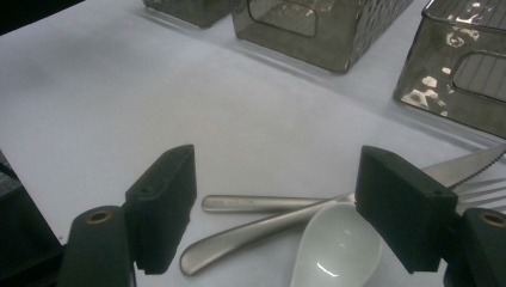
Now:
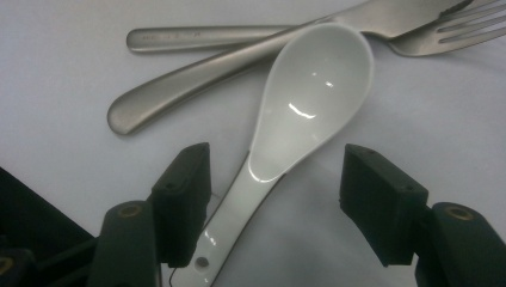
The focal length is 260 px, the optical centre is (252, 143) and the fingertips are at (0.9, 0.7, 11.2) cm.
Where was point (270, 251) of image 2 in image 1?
out of view
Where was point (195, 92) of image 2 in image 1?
[246, 245]
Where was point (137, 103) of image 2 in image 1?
[203, 251]
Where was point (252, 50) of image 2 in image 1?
[290, 216]
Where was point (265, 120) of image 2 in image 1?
[299, 271]
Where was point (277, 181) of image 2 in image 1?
out of view
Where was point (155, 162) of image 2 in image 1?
out of view
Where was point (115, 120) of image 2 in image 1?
[184, 263]
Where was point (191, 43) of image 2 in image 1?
[247, 207]
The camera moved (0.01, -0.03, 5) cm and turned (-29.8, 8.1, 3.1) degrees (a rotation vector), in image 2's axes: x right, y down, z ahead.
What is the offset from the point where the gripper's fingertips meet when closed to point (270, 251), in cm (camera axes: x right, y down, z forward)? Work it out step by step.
In image 1: out of view, so can't triangulate
Depth: about 11.9 cm
Right of the camera = (x - centre x) * depth / focal length = (270 - 252) * 11.9 / 260 = 0.8 cm
Down from the camera = (y - centre y) * depth / focal length = (251 - 143) * 11.9 / 260 = 4.9 cm
Offset = (right, down, depth) - fingertips = (0.8, 4.9, 11.9) - (0.9, 0.7, 11.2) = (-0.1, 4.2, 0.7) cm
If I closed now, would that point be between the fingertips? no
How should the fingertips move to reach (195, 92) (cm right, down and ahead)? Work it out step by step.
In image 1: (246, 245)
Lens distortion: small
Without the rotation = (246, 245) rotated by (29.8, -8.1, -3.1) degrees = (211, 106)
Disparity in x = 211 - 195 = 16 px
Pixels from centre = 211 - 252 = -41 px
Depth = (focal length * move right - pixels from centre * move ahead) / disparity = (260 * 0.01 - (-41) * 5) / 16 = (2.6 - (-205)) / 16 = 207.6 / 16 = 13.0 cm
Right of the camera = (x - centre x) * depth / focal length = (195 - 252) * 13.0 / 260 = -2.9 cm
Down from the camera = (y - centre y) * depth / focal length = (92 - 143) * 13.0 / 260 = -2.5 cm
Offset = (right, down, depth) - fingertips = (-2.9, -2.5, 13.0) - (0.9, 0.7, 11.2) = (-3.8, -3.2, 1.8) cm
If I closed now, would that point be between the fingertips? no
